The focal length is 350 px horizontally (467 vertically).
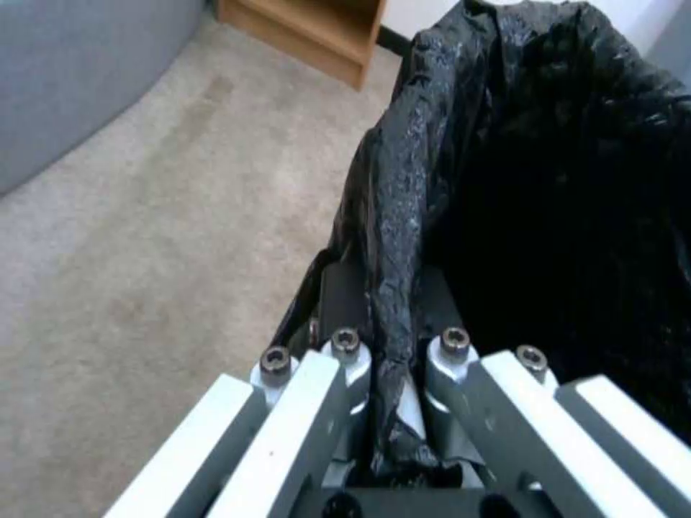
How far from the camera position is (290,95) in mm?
820

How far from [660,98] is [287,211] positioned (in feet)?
1.673

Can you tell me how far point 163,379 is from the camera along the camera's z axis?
39.7 cm

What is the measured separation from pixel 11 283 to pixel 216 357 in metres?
0.236

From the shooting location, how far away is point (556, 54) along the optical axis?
0.161 m

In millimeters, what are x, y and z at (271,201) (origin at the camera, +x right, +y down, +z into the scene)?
(-132, -74, 611)

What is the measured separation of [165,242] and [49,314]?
14.5 centimetres

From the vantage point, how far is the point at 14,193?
1.493ft

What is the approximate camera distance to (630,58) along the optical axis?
161 millimetres

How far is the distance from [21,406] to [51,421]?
0.030 m

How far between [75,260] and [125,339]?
0.110 meters

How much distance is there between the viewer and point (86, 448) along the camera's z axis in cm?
34.0

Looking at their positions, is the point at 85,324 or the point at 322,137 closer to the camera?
the point at 85,324

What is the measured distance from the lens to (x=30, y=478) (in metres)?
0.315

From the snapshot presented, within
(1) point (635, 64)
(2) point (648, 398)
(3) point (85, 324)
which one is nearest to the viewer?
(1) point (635, 64)

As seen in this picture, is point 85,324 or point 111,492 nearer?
point 111,492

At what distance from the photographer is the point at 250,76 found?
2.636 feet

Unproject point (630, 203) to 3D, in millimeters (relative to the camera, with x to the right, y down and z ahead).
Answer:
(152, -22, 189)

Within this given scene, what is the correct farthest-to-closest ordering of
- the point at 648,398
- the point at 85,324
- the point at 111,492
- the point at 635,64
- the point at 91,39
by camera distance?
the point at 91,39, the point at 85,324, the point at 111,492, the point at 648,398, the point at 635,64

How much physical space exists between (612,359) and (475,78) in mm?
150

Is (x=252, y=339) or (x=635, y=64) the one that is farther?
(x=252, y=339)

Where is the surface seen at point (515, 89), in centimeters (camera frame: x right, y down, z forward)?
(8.0, -6.0, 16.6)

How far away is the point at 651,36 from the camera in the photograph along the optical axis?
1071 millimetres
